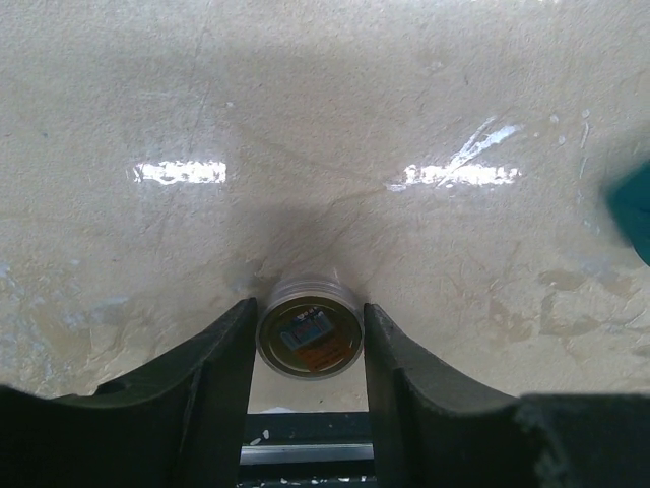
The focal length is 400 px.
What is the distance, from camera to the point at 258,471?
0.627 feet

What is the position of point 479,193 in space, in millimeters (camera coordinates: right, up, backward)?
(51, 18, -136)

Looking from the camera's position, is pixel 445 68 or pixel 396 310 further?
pixel 396 310

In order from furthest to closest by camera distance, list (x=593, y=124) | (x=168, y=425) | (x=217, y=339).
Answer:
(x=593, y=124) > (x=217, y=339) > (x=168, y=425)

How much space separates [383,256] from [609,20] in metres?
0.098

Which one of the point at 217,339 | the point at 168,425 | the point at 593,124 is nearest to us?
the point at 168,425

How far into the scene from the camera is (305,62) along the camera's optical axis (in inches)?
4.57

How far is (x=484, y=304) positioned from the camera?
155 mm

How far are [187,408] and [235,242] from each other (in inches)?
2.90

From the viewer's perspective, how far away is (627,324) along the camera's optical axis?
0.536 ft

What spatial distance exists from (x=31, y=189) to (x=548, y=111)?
0.554ft

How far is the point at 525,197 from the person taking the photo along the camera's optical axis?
0.137 meters

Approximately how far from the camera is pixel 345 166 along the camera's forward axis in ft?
0.425

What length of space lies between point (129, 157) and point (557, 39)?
0.136m

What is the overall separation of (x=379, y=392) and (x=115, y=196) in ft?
0.341

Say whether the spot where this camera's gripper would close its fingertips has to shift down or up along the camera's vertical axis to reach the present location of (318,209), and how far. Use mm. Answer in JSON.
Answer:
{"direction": "up", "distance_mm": 37}

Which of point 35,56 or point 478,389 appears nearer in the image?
point 478,389

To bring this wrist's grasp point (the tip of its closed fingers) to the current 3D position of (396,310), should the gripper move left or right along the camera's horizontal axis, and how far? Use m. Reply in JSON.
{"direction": "right", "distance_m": 0.034}

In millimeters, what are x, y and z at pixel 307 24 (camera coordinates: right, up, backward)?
(-7, 63, -112)

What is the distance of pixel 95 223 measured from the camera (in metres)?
0.134

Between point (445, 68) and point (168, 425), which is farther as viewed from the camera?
point (445, 68)

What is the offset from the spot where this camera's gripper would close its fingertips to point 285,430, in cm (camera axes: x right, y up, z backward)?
(-1.3, -5.9, -3.2)

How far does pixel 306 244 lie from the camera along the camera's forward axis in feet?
0.462

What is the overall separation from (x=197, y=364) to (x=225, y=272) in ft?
0.197

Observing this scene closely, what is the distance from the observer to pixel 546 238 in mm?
144

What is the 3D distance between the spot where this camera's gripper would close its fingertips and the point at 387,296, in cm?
3.0

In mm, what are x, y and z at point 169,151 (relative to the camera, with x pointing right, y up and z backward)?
(-51, 30, -125)
